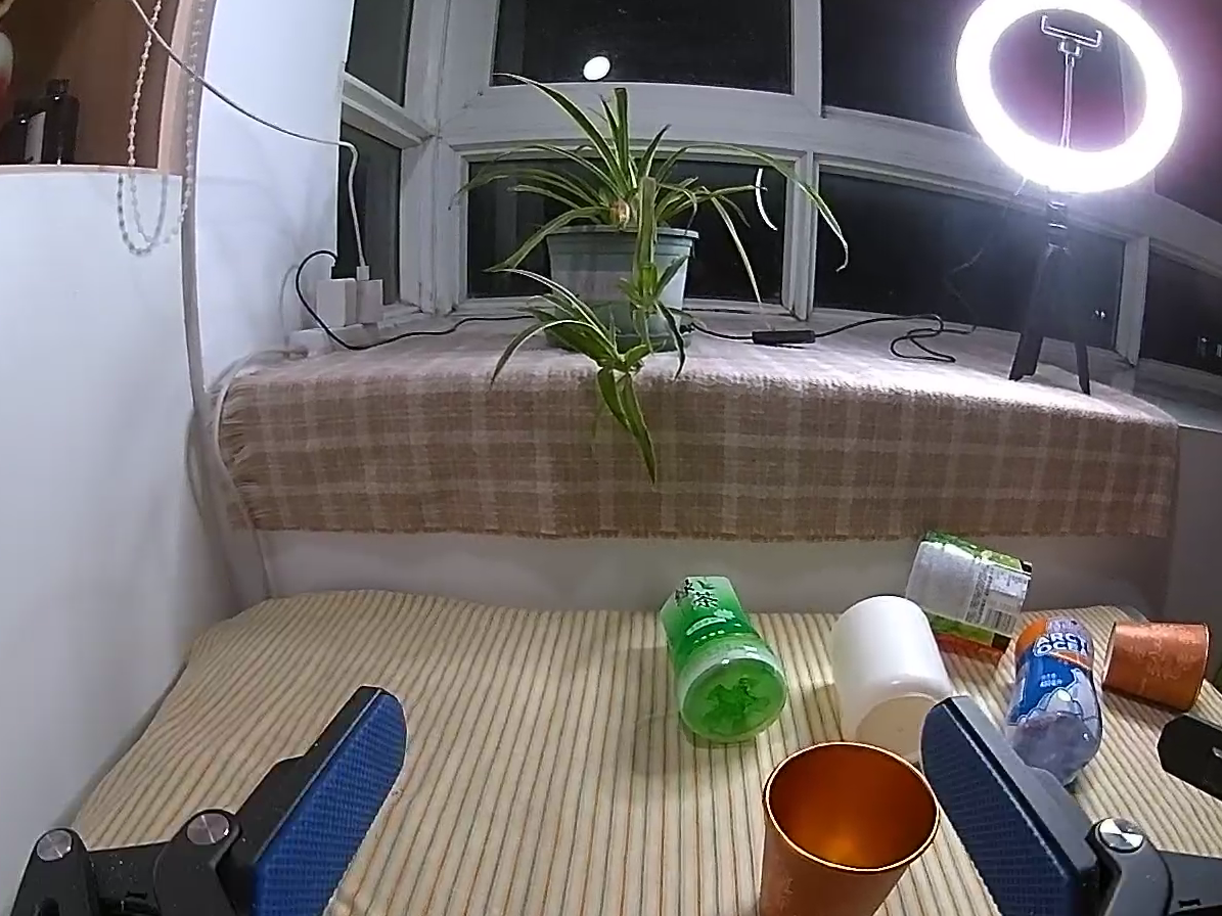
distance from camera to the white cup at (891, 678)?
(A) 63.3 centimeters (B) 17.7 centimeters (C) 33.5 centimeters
C
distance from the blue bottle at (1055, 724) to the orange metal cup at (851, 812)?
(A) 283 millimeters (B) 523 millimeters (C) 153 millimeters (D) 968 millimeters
C
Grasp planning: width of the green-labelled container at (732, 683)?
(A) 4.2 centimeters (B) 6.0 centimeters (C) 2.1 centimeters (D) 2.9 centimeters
B
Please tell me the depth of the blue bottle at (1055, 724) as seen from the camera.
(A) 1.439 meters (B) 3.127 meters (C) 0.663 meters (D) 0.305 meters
D
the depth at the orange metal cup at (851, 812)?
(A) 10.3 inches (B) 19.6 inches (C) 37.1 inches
A
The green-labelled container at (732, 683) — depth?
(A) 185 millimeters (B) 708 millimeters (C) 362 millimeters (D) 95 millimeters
C
